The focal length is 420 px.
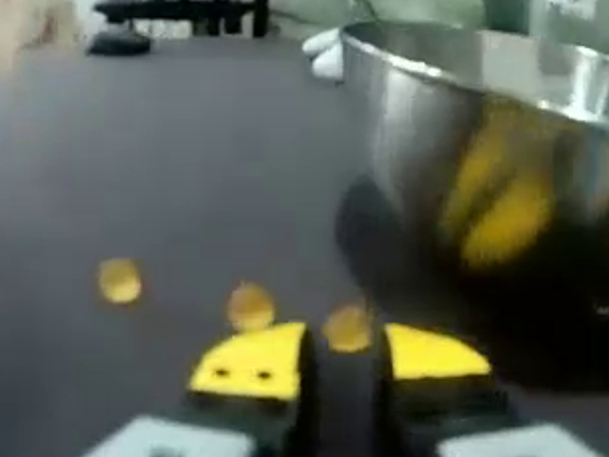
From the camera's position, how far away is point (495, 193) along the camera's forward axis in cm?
8.9

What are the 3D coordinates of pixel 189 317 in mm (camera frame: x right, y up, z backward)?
(-40, -32, -142)

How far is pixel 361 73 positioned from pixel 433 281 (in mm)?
91

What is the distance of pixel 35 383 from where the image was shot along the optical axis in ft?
0.35

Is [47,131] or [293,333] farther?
[47,131]

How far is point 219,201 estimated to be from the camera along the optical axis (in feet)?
0.68

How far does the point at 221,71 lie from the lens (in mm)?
432

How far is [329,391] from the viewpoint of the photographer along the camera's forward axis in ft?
0.40

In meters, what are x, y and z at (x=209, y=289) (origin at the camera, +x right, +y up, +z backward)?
(-0.035, -0.024, -0.155)

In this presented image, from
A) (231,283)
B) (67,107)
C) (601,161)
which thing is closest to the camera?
(601,161)

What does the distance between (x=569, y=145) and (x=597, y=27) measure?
514mm

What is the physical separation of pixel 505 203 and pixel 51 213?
194mm

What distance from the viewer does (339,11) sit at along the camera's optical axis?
975 mm

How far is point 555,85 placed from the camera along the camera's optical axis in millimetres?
199

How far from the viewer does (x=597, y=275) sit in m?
0.08

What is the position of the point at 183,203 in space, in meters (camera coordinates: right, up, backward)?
(-0.060, 0.011, -0.204)

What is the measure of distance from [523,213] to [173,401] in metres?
0.11

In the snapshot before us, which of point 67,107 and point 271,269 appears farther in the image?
point 67,107

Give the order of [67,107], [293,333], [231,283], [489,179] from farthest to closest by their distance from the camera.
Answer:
[67,107], [231,283], [293,333], [489,179]

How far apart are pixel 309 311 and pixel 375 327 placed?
24 mm

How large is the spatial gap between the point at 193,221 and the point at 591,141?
0.17 metres

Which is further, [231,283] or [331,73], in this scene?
[331,73]

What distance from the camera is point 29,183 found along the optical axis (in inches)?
7.90
